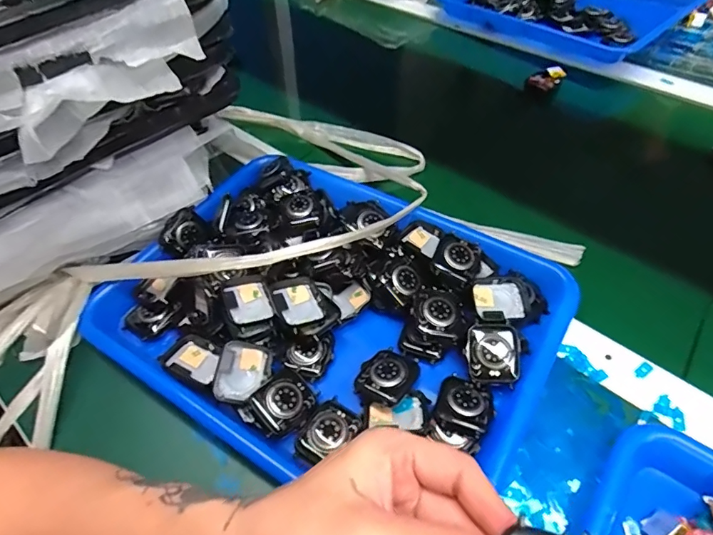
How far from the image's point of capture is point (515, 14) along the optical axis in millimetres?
664

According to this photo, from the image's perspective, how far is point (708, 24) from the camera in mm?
663

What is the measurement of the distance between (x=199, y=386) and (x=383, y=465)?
16.9 centimetres

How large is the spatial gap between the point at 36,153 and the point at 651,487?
45.1 cm

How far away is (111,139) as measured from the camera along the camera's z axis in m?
0.344

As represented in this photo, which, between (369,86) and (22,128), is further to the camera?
(369,86)

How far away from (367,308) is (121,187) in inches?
8.81

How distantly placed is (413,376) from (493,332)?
66 mm

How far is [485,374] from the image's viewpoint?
0.318m

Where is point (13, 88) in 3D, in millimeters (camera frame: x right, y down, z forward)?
(-212, -111, 280)

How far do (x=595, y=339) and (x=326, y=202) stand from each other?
252mm

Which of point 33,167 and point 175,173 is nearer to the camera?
point 33,167

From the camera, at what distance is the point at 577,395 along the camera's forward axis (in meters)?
0.326

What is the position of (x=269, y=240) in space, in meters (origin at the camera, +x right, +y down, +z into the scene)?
(-0.077, -0.024, 0.399)

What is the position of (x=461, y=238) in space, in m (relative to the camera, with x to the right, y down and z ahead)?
(0.086, -0.024, 0.371)

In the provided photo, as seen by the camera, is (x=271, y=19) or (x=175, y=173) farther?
(x=271, y=19)

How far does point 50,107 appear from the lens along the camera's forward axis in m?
0.287

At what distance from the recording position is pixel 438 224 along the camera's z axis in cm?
40.1

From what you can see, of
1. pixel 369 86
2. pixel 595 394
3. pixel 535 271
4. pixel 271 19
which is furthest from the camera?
pixel 369 86

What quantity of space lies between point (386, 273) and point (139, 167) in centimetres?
22.0

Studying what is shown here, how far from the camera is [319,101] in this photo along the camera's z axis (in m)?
1.175

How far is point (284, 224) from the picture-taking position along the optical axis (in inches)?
15.98

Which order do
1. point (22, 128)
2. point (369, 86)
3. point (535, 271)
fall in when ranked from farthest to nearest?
point (369, 86), point (535, 271), point (22, 128)
